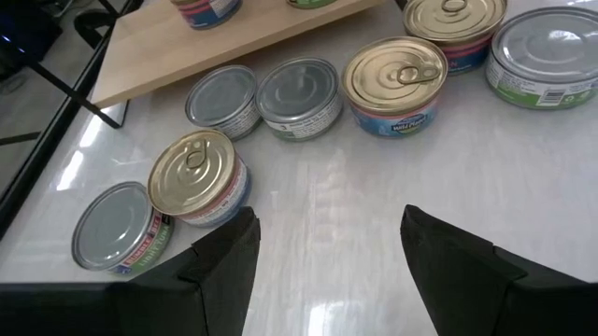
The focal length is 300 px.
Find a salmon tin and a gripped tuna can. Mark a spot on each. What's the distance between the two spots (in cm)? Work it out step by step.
Salmon tin: pixel (200, 181), depth: about 26.6 cm
Gripped tuna can: pixel (395, 70), depth: about 25.8 cm
Difference in the image plane: about 19.5 cm
Depth difference = 26.6 - 25.8 = 0.8 cm
Distance = sqrt(difference in the image plane^2 + depth difference^2) = sqrt(19.5^2 + 0.8^2) = 19.5 cm
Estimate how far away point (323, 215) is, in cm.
26.5
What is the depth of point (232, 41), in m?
0.352
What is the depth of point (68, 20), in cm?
296.1
